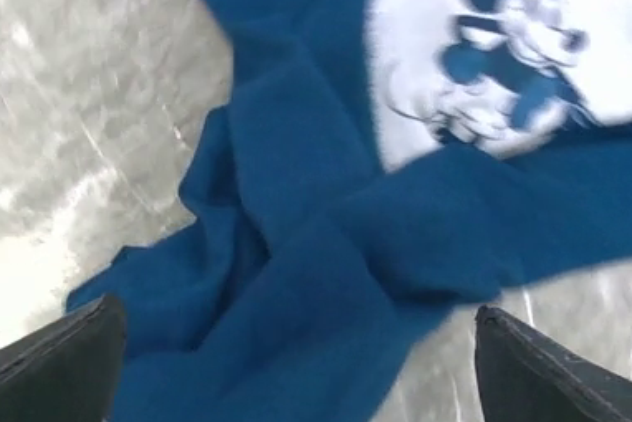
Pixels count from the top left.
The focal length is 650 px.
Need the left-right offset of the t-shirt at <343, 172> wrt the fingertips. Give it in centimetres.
It comes to 1.3cm to the right.

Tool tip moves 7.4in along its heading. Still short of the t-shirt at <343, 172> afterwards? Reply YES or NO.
NO

